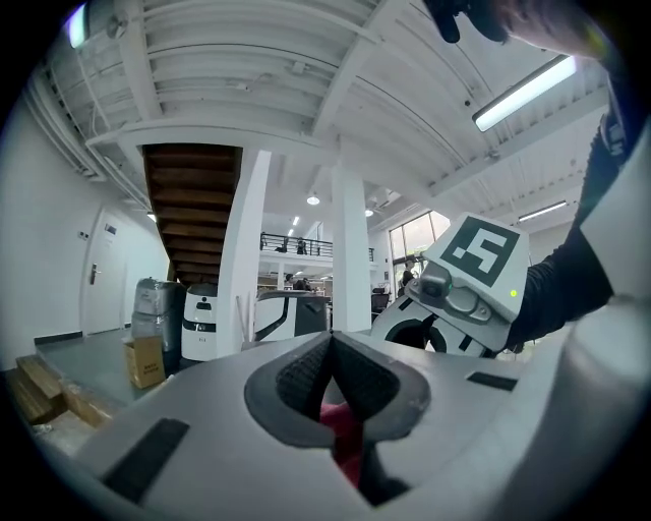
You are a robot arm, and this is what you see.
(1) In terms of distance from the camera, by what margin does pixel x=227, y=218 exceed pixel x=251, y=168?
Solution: 61 cm
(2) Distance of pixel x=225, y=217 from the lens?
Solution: 181 cm
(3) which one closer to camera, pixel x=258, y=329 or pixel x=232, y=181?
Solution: Pixel x=258, y=329
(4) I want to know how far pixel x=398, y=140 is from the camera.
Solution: 138 cm
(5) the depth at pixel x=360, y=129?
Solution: 130 cm
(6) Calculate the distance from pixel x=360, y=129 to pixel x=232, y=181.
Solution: 155 cm
